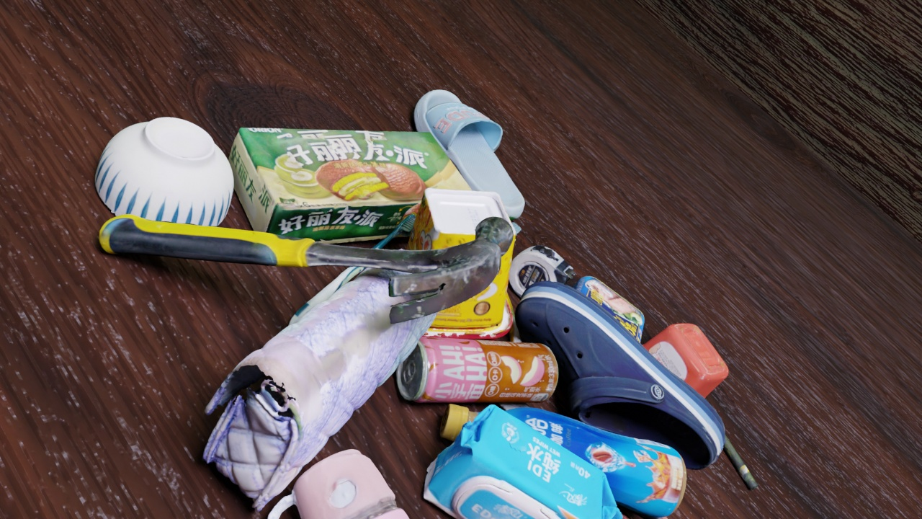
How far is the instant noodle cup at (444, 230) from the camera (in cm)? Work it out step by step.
Opposite edges: (462, 190), (462, 338)
Physical size ≈ 14.3 cm
Size in pixels = 338 − 190 = 148 px
Focal length ≈ 660 px
Depth = focal length × physical size ÷ size in pixels = 660 × 14.3 ÷ 148 = 63.8 cm
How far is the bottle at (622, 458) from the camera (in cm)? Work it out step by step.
Opposite edges: (449, 405), (684, 492)
Physical size ≈ 22.3 cm
Size in pixels = √((684 − 449)² + (492 − 405)²) = 251 px
Depth = focal length × physical size ÷ size in pixels = 660 × 22.3 ÷ 251 = 58.6 cm
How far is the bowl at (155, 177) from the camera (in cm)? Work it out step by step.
Opposite edges: (95, 174), (233, 175)
Physical size ≈ 12.5 cm
Size in pixels = √((233 − 95)² + (175 − 174)²) = 138 px
Depth = focal length × physical size ÷ size in pixels = 660 × 12.5 ÷ 138 = 59.8 cm
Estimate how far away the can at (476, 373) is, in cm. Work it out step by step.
Opposite edges: (396, 369), (558, 374)
Physical size ≈ 14.9 cm
Size in pixels = √((558 − 396)² + (374 − 369)²) = 162 px
Depth = focal length × physical size ÷ size in pixels = 660 × 14.9 ÷ 162 = 60.7 cm
